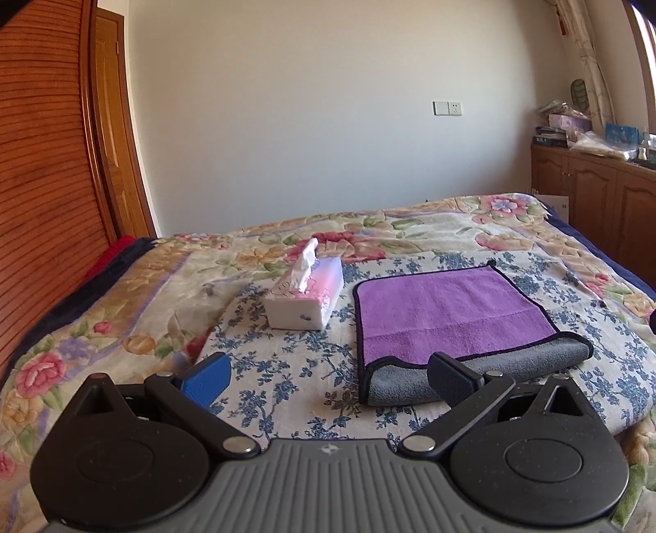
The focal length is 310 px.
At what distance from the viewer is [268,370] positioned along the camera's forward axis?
1.254ft

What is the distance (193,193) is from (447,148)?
62.53 inches

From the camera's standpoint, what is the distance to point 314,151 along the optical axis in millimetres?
1635

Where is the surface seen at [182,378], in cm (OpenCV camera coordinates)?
(-5.6, 3.6, 10.2)

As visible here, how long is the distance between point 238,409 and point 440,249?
60.6 cm

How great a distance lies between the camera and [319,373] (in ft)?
1.202

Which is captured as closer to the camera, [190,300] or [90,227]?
[190,300]

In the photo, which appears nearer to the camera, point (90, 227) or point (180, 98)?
point (90, 227)

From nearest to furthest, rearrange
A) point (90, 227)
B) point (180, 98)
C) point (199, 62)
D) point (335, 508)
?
point (335, 508) → point (90, 227) → point (199, 62) → point (180, 98)

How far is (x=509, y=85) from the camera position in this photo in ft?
4.448

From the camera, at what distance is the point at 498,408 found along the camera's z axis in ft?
0.250

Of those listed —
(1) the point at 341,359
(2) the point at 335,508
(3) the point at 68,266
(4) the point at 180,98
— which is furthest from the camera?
(4) the point at 180,98

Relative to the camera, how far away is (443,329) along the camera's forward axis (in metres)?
0.398

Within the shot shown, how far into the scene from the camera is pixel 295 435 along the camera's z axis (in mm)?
282

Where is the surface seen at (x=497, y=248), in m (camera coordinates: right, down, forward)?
(0.424, -0.091, 0.690)

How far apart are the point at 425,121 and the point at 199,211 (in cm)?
149.9

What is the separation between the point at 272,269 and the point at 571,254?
0.777 m

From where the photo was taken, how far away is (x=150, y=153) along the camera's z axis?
161.0 cm

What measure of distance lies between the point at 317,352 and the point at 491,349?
232mm

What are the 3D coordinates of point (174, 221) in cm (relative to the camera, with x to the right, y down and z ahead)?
(-105.1, -42.1, 183.5)

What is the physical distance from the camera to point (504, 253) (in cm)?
60.3

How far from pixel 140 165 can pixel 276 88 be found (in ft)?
3.302

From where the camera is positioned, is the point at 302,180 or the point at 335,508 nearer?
the point at 335,508
